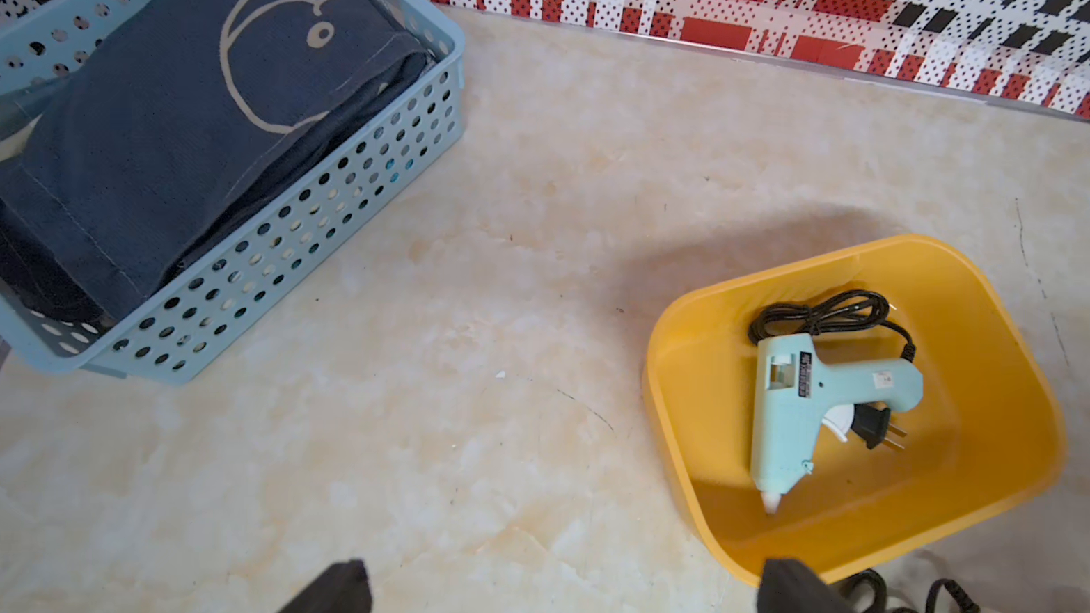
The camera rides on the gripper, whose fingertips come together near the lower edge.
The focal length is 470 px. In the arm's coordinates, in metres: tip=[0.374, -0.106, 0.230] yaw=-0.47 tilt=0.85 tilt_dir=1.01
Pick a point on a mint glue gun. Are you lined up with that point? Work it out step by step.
Mint glue gun: at (820, 406)
Spot straight below the gripper: (526, 538)
Gap right in the picture ≈ 0.188 m
Gap up in the picture ≈ 0.074 m
Picture right, in the arm's axes = (cos(yaw), sin(yaw)) = (cos(-0.47), sin(-0.47)) = (0.892, -0.453)
Picture up, in the arm's axes = (-sin(yaw), cos(yaw)) = (0.453, 0.892)
Move = gap right * picture right + gap up * picture up = 0.188 * (0.892, -0.453) + 0.074 * (0.453, 0.892) = (0.201, -0.019) m
New position = tip + move = (0.374, -0.106) + (0.201, -0.019) = (0.575, -0.125) m
Length of the move = sqrt(0.201^2 + (-0.019)^2) = 0.202 m
Lined up (within 0.02 m)? 0.202 >= 0.02, so no
